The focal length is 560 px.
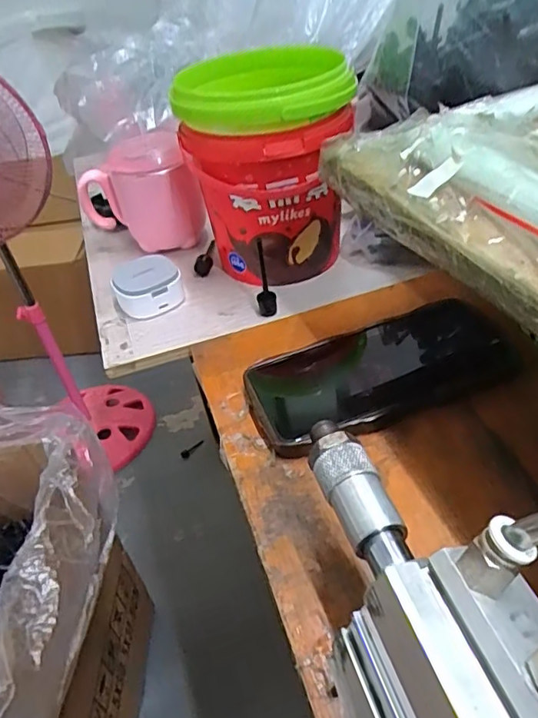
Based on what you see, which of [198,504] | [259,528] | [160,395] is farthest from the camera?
[160,395]

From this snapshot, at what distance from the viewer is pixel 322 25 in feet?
1.638

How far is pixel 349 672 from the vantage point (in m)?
0.178

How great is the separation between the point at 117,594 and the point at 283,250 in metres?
0.631

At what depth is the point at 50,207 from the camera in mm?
1478

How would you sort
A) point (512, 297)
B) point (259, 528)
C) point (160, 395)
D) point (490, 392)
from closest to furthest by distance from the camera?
point (512, 297), point (259, 528), point (490, 392), point (160, 395)

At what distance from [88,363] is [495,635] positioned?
160.5cm

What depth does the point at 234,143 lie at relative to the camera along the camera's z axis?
15.34 inches

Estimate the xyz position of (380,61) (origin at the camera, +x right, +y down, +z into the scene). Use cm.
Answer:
(8.3, -22.0, 41.4)

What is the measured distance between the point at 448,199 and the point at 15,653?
0.540 metres

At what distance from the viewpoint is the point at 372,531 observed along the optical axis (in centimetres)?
20.3

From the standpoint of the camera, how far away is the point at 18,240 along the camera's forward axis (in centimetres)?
165.3

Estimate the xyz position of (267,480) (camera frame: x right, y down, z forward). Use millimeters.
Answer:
(-1, 69, 317)

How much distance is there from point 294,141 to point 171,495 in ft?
3.192

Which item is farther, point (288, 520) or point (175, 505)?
point (175, 505)

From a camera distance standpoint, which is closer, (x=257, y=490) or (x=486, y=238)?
(x=486, y=238)

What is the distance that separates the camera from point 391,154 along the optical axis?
291 millimetres

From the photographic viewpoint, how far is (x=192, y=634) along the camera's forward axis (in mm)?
1035

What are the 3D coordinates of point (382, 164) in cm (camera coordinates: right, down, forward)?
(5.9, -10.1, 29.1)

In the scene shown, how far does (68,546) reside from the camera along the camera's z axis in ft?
2.051

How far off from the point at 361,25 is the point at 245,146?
0.677 feet

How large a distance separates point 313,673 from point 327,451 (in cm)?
9.5

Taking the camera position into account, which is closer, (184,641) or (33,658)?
(33,658)
